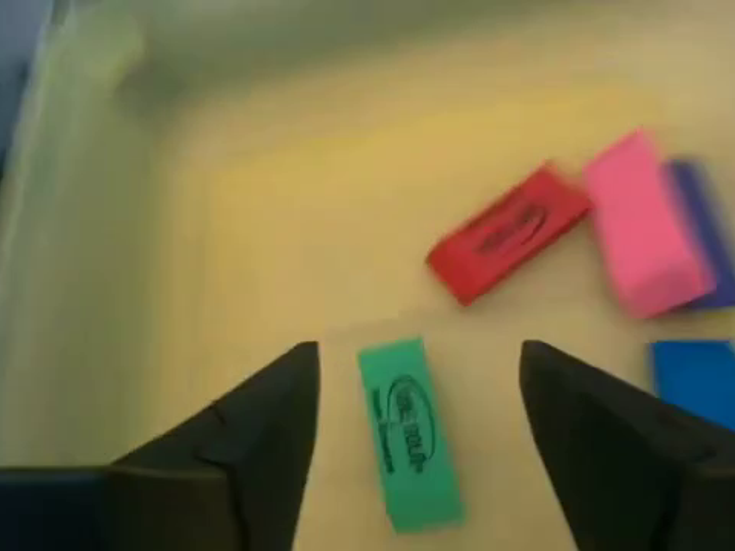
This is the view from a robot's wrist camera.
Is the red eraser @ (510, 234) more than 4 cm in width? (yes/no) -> No.
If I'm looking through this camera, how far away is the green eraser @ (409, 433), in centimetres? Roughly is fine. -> 13 cm.
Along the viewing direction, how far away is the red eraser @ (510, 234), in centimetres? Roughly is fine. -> 15 cm.
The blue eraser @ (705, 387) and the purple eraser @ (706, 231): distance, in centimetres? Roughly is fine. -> 4 cm.
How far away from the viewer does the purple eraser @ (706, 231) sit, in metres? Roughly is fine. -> 0.14 m.
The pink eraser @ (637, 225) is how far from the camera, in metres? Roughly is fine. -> 0.14 m.
